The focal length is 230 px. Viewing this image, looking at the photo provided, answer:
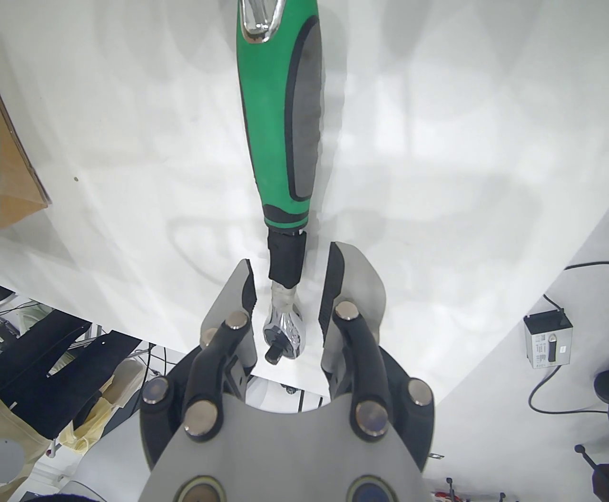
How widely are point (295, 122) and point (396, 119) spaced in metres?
0.044

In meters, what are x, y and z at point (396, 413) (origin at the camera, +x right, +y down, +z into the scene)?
(0.029, 0.046, 0.064)

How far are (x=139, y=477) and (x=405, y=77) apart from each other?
1.973ft

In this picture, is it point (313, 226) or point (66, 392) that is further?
point (66, 392)

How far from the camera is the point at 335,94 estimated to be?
8.6 cm

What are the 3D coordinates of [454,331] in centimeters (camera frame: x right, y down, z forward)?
(9.9, 4.9, 13.7)

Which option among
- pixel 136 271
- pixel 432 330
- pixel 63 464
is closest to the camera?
pixel 432 330

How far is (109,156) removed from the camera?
0.139 metres

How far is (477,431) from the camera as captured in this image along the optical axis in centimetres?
129.8

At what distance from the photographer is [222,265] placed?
16.9 cm

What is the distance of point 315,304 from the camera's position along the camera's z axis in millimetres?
164

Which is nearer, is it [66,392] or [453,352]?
[453,352]

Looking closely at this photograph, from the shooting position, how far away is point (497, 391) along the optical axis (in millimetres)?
1059

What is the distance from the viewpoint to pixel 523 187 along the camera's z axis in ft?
0.272

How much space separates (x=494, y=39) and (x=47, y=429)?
118.4cm

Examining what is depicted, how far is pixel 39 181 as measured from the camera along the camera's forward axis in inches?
7.00

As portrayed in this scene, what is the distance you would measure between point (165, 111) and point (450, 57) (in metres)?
0.123

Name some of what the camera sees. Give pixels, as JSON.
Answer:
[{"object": "small black box", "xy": [545, 339]}]
